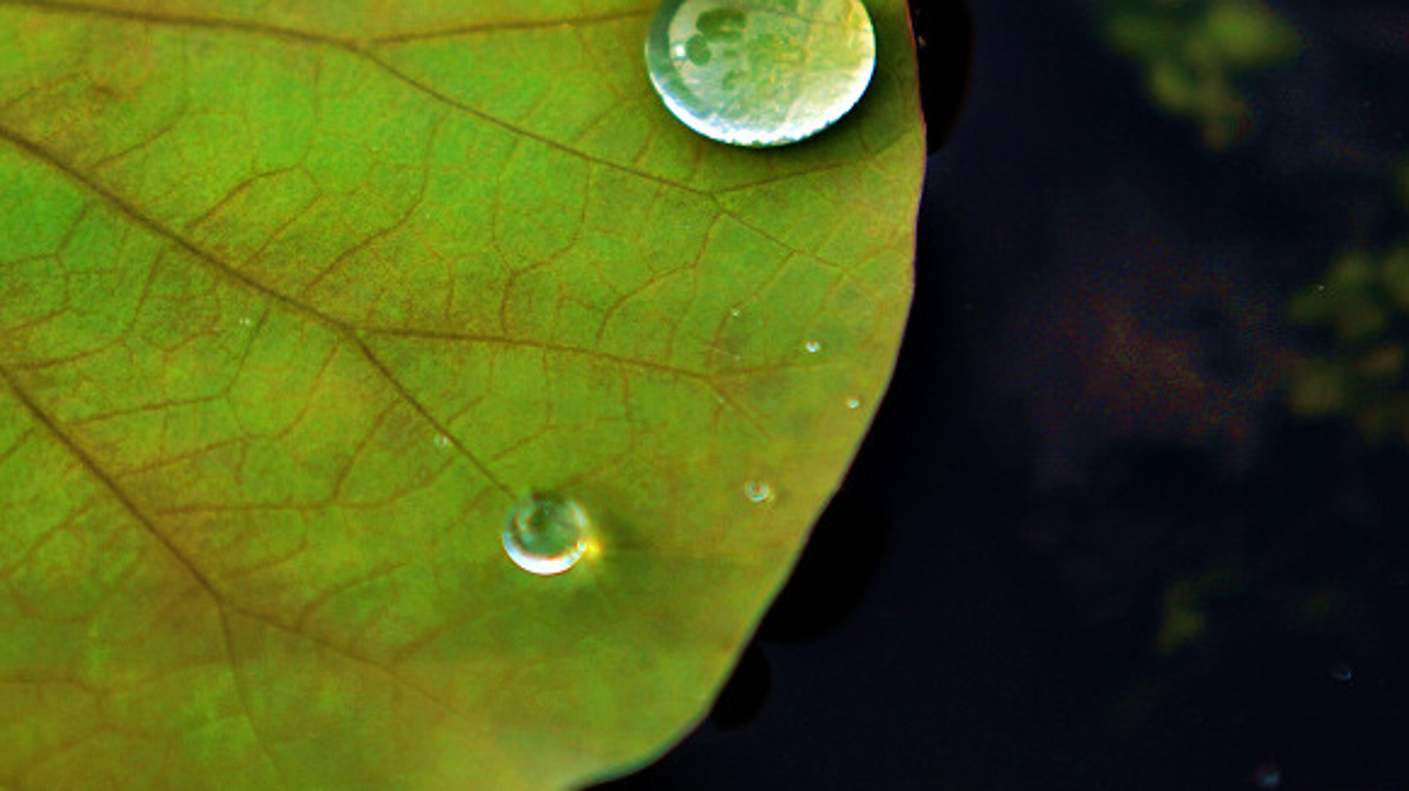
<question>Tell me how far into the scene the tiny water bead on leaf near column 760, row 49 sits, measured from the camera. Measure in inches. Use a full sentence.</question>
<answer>The estimated depth of the tiny water bead on leaf near column 760, row 49 from the camera is 5.4 in.</answer>
